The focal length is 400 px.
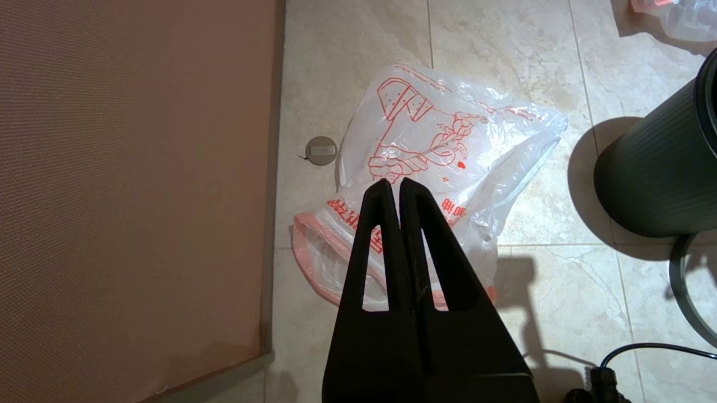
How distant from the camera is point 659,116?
0.567 metres

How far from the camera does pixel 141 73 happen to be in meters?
0.321

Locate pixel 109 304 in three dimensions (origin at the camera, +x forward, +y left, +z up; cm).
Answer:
(28.0, 17.8, -7.4)

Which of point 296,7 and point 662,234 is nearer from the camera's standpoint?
point 662,234

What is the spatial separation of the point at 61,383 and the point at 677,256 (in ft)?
2.837

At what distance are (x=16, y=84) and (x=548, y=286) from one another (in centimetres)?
71.8

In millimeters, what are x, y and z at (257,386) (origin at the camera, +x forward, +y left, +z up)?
(620, 160, -293)

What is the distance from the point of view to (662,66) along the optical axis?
0.818 meters

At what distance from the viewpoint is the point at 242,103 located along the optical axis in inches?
21.54

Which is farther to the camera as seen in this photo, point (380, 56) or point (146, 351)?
point (380, 56)

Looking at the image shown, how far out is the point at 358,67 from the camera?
79.6 centimetres

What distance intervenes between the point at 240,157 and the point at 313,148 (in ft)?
0.710

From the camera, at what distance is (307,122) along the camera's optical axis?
0.751 m

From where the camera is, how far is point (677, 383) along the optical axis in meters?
0.634

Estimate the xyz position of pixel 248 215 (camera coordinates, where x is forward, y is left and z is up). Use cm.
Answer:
(55.9, 15.5, -1.9)

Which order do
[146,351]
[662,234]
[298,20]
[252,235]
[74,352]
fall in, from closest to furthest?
1. [74,352]
2. [146,351]
3. [252,235]
4. [662,234]
5. [298,20]

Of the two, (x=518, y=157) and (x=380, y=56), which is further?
(x=380, y=56)

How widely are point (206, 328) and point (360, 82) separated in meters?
0.546

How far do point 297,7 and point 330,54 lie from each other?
0.135m

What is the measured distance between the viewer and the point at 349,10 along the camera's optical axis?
0.838 m

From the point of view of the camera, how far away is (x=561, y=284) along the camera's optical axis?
0.676 m

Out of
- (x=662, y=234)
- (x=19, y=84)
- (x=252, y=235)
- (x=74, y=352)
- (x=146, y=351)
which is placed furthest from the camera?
(x=662, y=234)

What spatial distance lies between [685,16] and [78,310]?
103.0 cm
